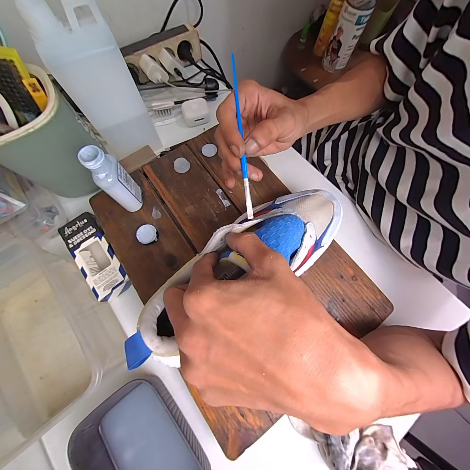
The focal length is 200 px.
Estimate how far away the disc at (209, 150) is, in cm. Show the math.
Edges: (201, 150), (217, 150)
Physical span ~ 2.8 cm
Span in pixels = 217 - 201 = 16 px
Distance = focal length * physical span / span in pixels = 200 * 2.8 / 16 = 35.0 cm
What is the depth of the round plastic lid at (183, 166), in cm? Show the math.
Edges: (173, 165), (190, 165)
Physical span ~ 2.9 cm
Span in pixels = 190 - 173 = 17 px
Distance = focal length * physical span / span in pixels = 200 * 2.9 / 17 = 34.1 cm
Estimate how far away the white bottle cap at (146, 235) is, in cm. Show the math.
Edges: (135, 234), (157, 234)
Physical span ~ 3.4 cm
Span in pixels = 157 - 135 = 22 px
Distance = focal length * physical span / span in pixels = 200 * 3.4 / 22 = 30.9 cm
